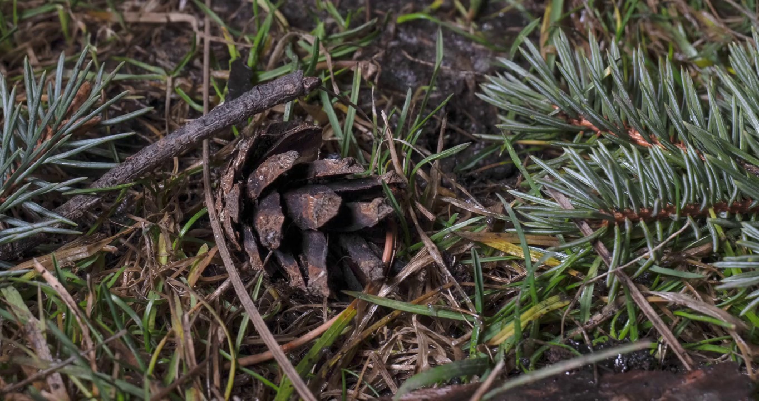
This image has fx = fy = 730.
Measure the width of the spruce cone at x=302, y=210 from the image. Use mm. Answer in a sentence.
The physical width of the spruce cone at x=302, y=210 comes out to 45 mm.
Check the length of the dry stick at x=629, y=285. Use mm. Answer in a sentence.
The longest side of the dry stick at x=629, y=285 is approximately 53 mm.
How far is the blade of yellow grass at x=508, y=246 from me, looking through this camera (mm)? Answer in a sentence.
Along the camera's viewing axis, the blade of yellow grass at x=508, y=246 is 184 mm out.
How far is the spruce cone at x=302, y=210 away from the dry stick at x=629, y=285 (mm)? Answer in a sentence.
The estimated distance from the dry stick at x=629, y=285 to the spruce cone at x=302, y=210 is 79 mm.
